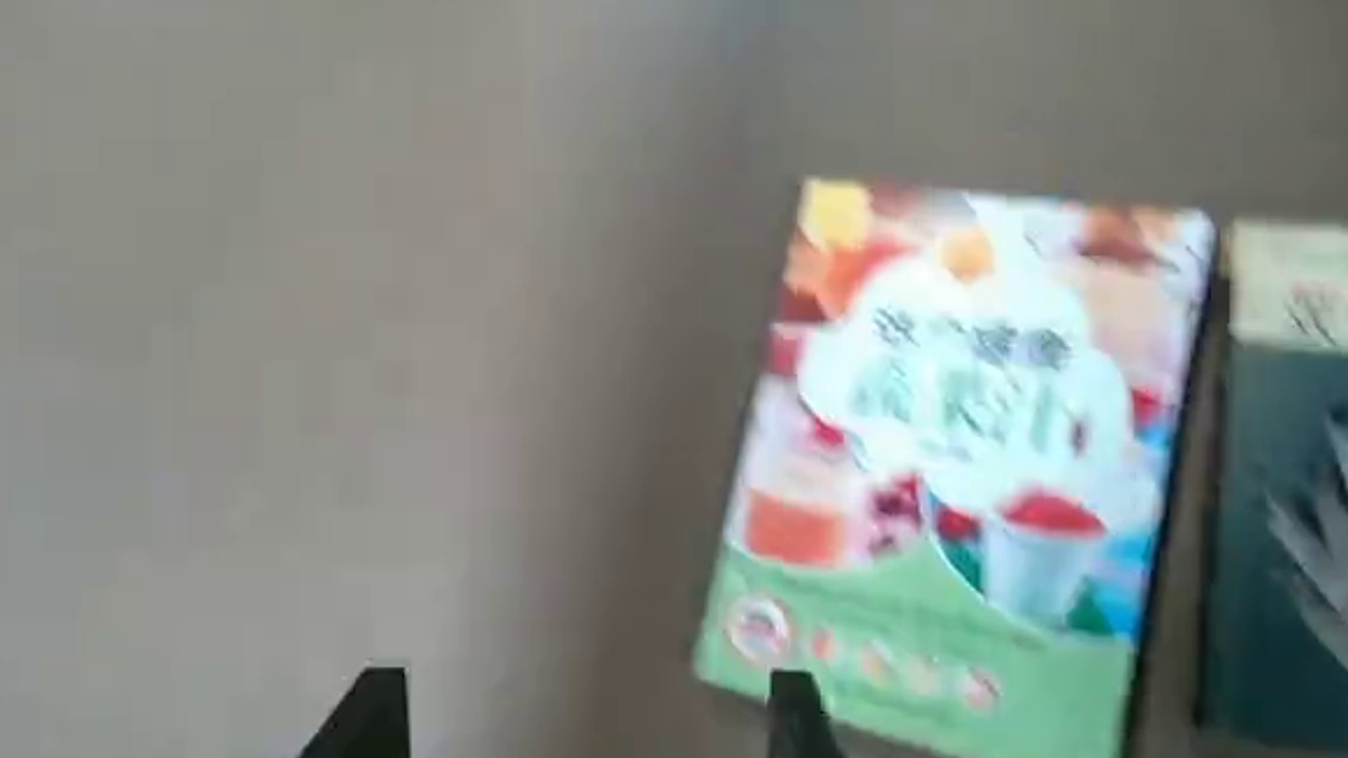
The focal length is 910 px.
narrower than 30 centimetres, the colourful book at (942, 531)? yes
